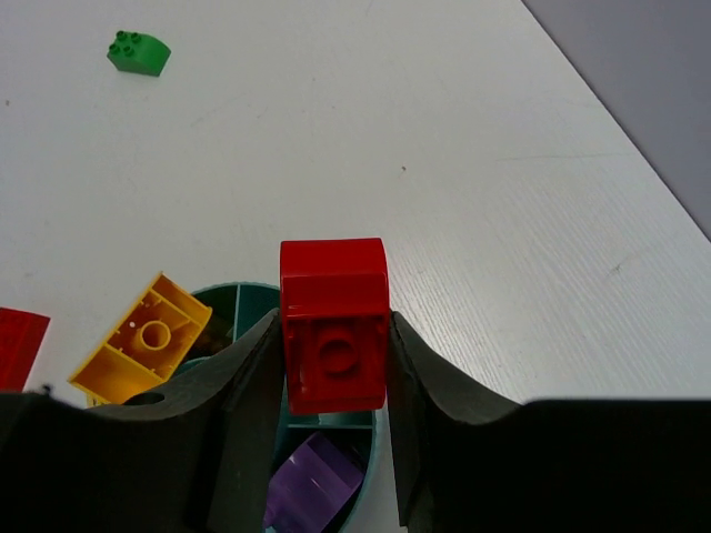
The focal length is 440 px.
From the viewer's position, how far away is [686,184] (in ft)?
1.013

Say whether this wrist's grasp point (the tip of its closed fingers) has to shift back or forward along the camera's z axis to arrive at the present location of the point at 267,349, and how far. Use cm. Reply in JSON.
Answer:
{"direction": "back", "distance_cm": 3.9}

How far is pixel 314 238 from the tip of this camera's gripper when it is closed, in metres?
0.202

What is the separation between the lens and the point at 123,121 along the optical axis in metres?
0.408

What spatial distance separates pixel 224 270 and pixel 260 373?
0.855ft

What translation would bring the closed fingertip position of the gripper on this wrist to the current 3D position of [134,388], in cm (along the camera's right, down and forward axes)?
(-9.2, 3.4, 4.2)

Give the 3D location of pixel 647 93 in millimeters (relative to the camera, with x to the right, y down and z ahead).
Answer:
(209, -129, 308)

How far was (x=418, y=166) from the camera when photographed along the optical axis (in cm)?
35.2

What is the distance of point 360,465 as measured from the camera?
0.206 m

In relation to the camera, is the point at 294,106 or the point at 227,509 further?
the point at 294,106

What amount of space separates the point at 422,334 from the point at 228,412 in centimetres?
24.6

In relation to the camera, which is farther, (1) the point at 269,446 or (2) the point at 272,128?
(2) the point at 272,128

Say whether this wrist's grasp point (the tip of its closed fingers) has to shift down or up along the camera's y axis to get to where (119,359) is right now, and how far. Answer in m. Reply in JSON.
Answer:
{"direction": "down", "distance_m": 0.020}

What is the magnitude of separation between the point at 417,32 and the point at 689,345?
1.092ft

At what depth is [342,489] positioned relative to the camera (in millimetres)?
196

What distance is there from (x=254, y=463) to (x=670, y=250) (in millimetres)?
327

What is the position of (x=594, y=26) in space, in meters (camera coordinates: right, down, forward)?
(0.182, -0.188, 0.327)

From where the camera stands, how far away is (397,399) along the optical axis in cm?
10.4

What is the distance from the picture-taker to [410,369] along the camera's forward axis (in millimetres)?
95

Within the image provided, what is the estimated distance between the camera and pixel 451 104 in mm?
366

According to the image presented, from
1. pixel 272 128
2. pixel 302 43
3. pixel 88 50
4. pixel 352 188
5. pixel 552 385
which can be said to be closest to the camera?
pixel 552 385

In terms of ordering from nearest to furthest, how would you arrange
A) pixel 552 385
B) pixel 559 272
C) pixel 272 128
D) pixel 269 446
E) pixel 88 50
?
pixel 269 446 → pixel 552 385 → pixel 559 272 → pixel 272 128 → pixel 88 50

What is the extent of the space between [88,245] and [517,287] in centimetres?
35.3

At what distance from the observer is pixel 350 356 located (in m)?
0.134

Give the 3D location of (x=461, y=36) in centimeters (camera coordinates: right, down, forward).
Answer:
(9.5, -21.2, 38.6)

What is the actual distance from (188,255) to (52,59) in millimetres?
289
